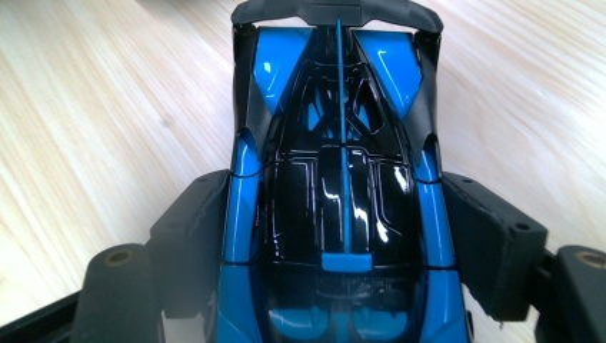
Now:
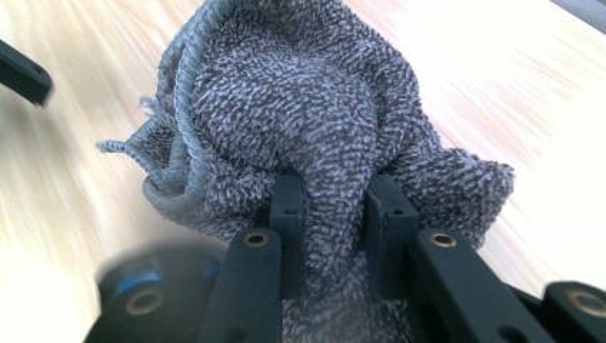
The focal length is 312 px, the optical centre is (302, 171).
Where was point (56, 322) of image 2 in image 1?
[40, 76]
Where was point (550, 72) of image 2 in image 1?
out of view
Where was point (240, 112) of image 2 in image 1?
out of view
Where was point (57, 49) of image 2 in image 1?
out of view
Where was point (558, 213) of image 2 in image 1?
out of view
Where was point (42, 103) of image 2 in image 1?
out of view
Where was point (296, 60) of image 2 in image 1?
out of view
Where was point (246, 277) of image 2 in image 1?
on the gripper
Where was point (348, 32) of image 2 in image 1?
out of view
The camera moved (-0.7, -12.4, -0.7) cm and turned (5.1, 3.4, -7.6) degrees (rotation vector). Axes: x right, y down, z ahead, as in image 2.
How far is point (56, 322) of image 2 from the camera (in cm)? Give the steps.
In image 1: (40, 76)
Lens distortion: small
With the camera's turn undone = (40, 76) rotated by (-5.1, -3.4, 7.6) degrees = (29, 66)
Disparity in y = 66 - 322 = -256 px
Pixels from centre = 66 - 171 = -105 px
Depth = (focal length * move down - pixels from centre * move ahead) / disparity = (312 * (-12.4) - (-105) * (-0.7)) / (-256) = (-3868.8 - 73.5) / (-256) = -3942.3 / (-256) = 15.4 cm
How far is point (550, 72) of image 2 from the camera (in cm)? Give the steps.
In image 1: out of view, so can't triangulate
Estimated depth ≈ 26.1 cm
